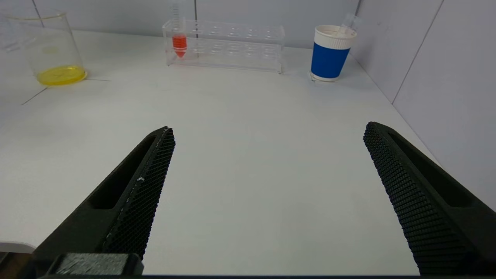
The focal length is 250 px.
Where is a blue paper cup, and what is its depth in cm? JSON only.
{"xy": [331, 45], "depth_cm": 45.6}
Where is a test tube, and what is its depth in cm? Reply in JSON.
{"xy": [178, 37], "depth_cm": 49.8}
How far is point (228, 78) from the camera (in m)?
0.486
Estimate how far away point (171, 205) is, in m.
0.253
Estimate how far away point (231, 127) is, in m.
0.364
